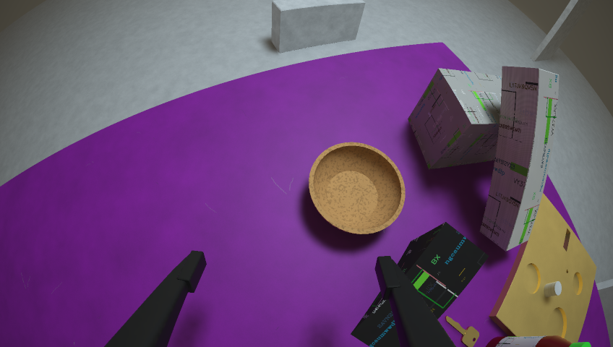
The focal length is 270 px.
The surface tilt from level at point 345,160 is 49°.
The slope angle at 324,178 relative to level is 47°.
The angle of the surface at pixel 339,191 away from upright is 90°.
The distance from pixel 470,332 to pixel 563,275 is 174 mm.
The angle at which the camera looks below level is 63°.
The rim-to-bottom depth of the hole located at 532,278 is 4 mm.
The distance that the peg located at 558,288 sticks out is 17 mm.
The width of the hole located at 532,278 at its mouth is 36 mm.
